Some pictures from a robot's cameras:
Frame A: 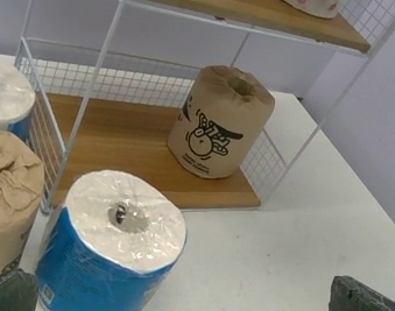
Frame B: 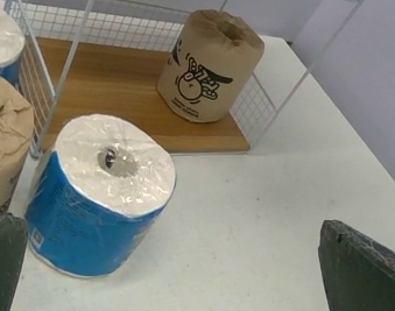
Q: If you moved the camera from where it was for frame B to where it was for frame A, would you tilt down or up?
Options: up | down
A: up
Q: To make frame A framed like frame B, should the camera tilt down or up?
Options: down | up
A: down
